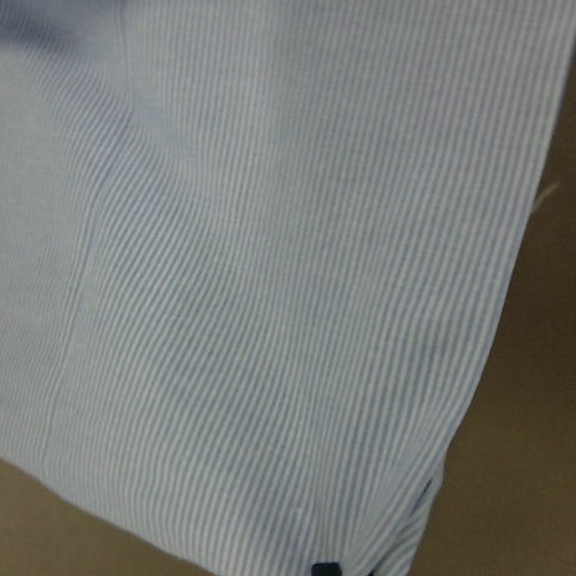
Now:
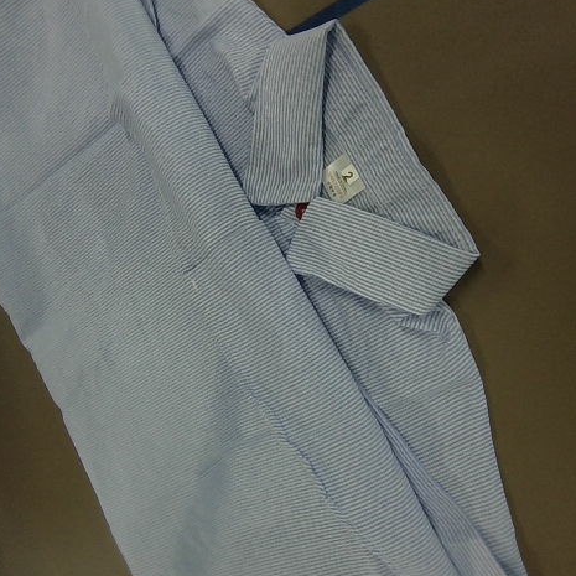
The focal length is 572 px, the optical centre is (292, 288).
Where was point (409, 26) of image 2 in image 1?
out of view
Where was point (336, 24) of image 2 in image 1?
out of view
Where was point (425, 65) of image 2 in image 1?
out of view
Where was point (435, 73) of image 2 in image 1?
out of view
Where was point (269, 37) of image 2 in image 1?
out of view
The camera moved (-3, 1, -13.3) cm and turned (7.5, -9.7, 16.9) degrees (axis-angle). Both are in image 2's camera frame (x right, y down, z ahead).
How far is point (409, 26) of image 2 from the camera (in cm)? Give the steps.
In image 1: out of view, so can't triangulate
Estimated depth ≈ 32.2 cm
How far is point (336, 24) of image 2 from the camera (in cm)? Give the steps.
In image 1: out of view, so can't triangulate
Estimated depth ≈ 33.7 cm
